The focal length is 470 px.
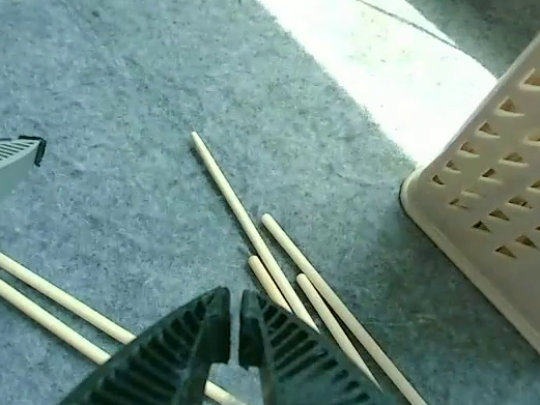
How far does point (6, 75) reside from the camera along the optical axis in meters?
0.267

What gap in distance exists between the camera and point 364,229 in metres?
0.259

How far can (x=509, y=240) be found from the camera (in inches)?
8.61

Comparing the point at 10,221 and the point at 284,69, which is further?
the point at 284,69

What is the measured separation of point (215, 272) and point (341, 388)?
0.153 m

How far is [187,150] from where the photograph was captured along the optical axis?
263 millimetres

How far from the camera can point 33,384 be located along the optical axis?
20.4cm

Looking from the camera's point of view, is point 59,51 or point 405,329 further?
point 59,51

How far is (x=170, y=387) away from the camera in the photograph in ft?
0.293

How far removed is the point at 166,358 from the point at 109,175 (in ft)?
0.567

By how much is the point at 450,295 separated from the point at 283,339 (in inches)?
6.67

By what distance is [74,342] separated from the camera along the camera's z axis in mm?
210

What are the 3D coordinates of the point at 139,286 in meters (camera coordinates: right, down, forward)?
(-0.064, 0.041, 0.229)

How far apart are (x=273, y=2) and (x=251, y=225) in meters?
0.164

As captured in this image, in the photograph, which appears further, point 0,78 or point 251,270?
point 0,78

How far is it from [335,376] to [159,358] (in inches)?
1.41

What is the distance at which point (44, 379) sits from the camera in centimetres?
20.6

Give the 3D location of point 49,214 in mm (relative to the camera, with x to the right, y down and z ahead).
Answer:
(-113, 6, 237)

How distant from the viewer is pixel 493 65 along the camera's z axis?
12.69 inches

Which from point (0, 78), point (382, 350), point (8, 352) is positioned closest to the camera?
point (8, 352)

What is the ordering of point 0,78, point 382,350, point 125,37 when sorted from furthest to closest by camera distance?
point 125,37, point 0,78, point 382,350

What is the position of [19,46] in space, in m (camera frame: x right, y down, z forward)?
(-0.148, -0.092, 0.276)
